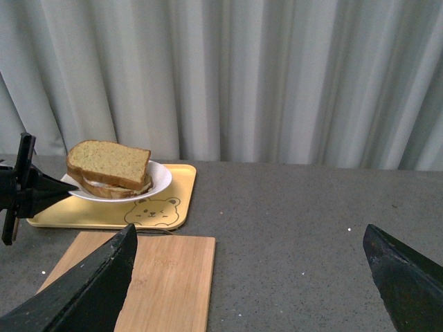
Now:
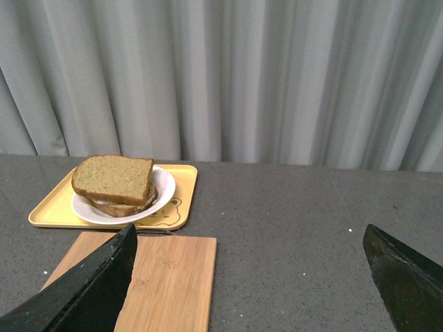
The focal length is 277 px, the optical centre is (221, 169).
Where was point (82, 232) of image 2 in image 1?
[80, 231]
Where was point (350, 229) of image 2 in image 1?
[349, 229]
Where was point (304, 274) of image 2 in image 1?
[303, 273]
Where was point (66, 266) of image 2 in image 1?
[65, 266]
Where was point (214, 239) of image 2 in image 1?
[213, 239]
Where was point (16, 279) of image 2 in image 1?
[14, 279]
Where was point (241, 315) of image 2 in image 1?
[239, 314]
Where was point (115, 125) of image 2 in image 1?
[113, 124]
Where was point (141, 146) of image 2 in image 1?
[140, 145]
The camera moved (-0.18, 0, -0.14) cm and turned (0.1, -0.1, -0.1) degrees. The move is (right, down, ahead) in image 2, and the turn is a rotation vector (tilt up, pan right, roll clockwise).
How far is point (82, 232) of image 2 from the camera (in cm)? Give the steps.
Same point in image 1: (80, 231)
Lens distortion: small
Without the rotation = (80, 231) rotated by (-0.1, 0.1, 0.1) degrees = (80, 231)
Shift in x = 80 − 82 = -2 px, too small to triangulate
Depth ≈ 49.8 cm
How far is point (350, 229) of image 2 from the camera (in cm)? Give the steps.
Same point in image 1: (349, 229)
Lens distortion: small
Without the rotation = (349, 229) rotated by (-0.1, 0.1, 0.1) degrees = (350, 230)
Shift in y = 230 − 229 = 1 px, too small to triangulate
Depth ≈ 50.1 cm
